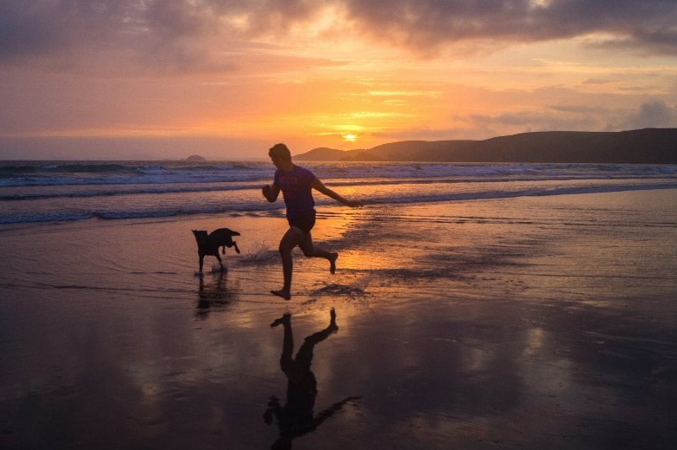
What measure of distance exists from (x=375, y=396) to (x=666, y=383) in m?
2.10

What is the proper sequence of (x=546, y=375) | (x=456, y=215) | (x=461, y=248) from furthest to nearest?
1. (x=456, y=215)
2. (x=461, y=248)
3. (x=546, y=375)

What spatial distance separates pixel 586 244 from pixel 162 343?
842 centimetres

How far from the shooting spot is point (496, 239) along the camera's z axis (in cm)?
1201

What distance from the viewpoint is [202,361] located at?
4912 millimetres

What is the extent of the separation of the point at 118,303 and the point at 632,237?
9839mm

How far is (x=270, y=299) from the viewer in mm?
7148

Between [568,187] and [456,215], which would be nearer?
[456,215]

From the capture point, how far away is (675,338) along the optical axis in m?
5.50

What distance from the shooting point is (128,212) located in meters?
17.1

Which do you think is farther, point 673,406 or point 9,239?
point 9,239

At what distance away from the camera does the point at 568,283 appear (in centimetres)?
782

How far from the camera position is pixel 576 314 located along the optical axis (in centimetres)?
631

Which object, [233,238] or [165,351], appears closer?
[165,351]

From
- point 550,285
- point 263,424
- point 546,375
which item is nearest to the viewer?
point 263,424

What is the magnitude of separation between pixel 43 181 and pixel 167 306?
29703mm

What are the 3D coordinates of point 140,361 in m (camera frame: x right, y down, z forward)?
(-1.60, 1.10, 4.91)

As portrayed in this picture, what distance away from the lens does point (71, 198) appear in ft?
76.6

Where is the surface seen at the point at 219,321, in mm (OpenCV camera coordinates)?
(-1210, 976, 6169)

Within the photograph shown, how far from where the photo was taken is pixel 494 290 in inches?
294

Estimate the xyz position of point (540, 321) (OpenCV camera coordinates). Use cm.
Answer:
(197, 94, 603)

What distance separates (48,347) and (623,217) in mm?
14872

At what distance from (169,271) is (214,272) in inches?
25.9
